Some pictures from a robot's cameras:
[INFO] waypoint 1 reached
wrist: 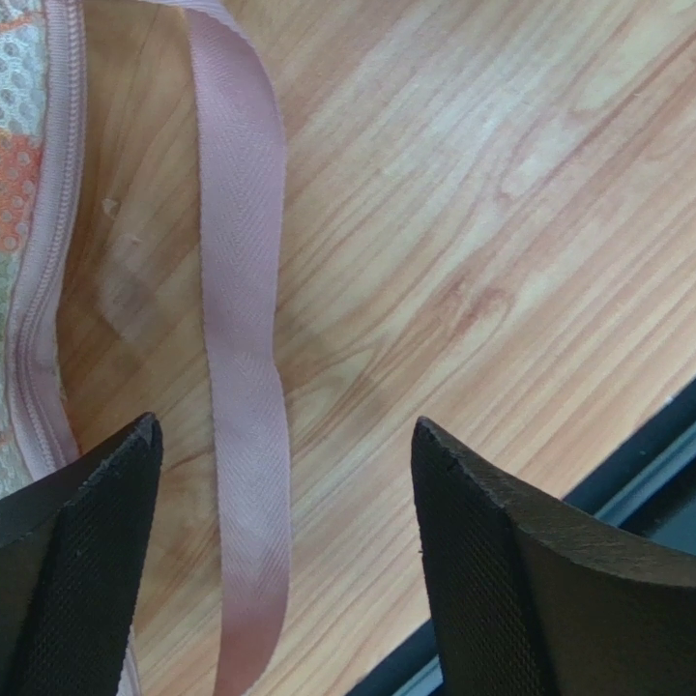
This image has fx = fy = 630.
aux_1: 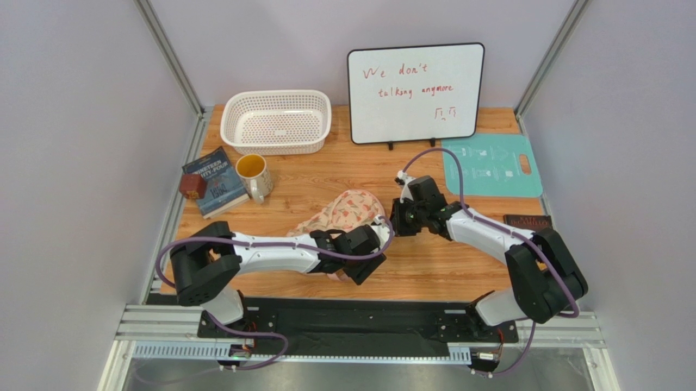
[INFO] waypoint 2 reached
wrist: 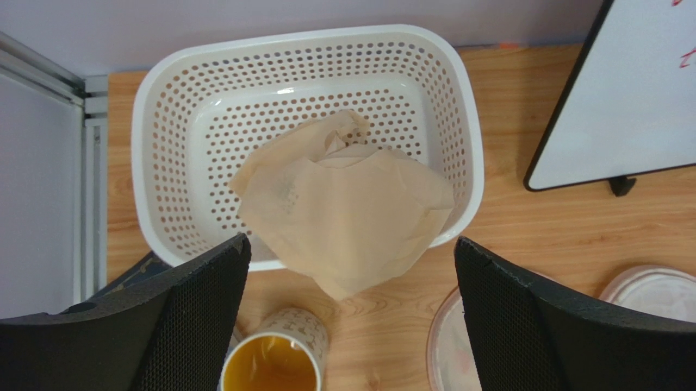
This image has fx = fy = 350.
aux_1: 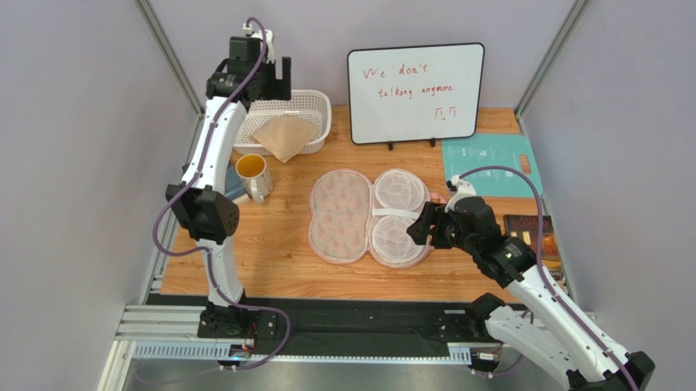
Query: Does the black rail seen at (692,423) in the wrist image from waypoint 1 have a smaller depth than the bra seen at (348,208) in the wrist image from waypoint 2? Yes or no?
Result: yes
